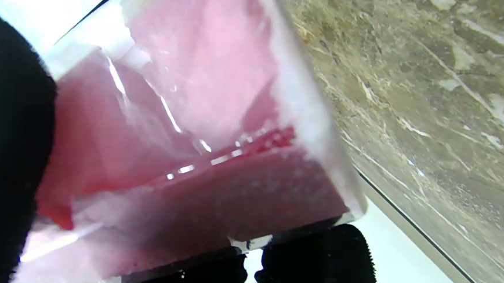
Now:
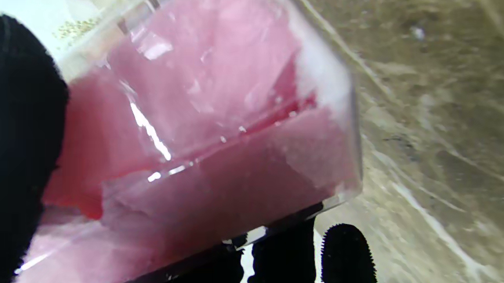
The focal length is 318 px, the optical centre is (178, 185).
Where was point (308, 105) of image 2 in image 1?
moved
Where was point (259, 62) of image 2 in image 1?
moved
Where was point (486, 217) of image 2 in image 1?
out of view
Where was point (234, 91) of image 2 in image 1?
moved
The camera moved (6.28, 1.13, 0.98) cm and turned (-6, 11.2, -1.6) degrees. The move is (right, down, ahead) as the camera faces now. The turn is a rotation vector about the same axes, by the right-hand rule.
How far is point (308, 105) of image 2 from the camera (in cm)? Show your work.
Same point in image 1: it moved, so can't triangulate
Depth by eye ~ 7.8 cm
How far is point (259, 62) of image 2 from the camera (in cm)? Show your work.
Same point in image 1: it moved, so can't triangulate
Depth by eye ~ 8.2 cm
